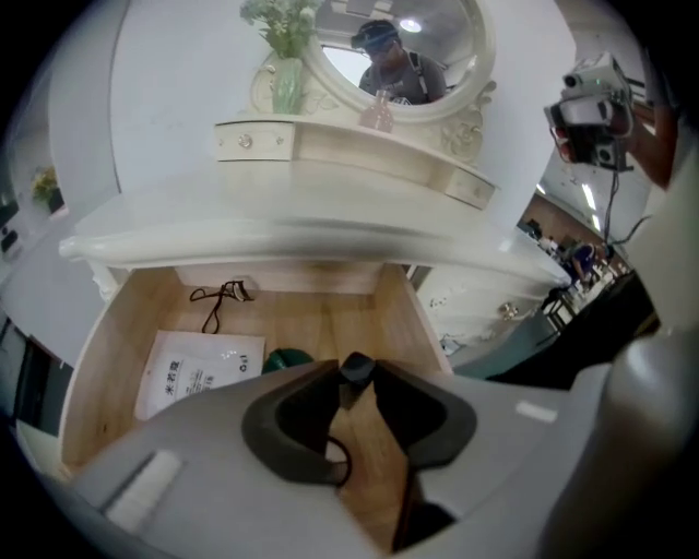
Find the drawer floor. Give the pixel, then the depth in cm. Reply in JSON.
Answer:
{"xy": [329, 318], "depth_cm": 20.8}

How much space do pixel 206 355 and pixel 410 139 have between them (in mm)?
617

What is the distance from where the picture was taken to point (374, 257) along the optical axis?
11.8 cm

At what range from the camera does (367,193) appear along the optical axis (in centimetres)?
19.4

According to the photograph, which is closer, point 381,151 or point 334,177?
point 334,177

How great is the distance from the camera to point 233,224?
0.292 feet

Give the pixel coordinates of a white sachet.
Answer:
[202, 370]

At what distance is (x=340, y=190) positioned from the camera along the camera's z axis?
0.591ft

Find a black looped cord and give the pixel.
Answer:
[220, 300]

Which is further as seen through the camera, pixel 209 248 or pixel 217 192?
pixel 217 192

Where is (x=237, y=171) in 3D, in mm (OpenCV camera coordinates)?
(-176, -163, 195)

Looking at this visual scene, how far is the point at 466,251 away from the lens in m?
0.135

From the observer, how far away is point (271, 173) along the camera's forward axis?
20.3 cm

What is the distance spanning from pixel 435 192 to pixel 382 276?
30.9 centimetres

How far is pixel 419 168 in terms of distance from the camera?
41.0 centimetres

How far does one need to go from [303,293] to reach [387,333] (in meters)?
0.126

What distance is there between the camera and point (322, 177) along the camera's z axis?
217mm

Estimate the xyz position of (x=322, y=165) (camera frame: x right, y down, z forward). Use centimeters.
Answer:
(-6.3, -23.8, 30.3)

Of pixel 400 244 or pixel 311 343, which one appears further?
pixel 311 343
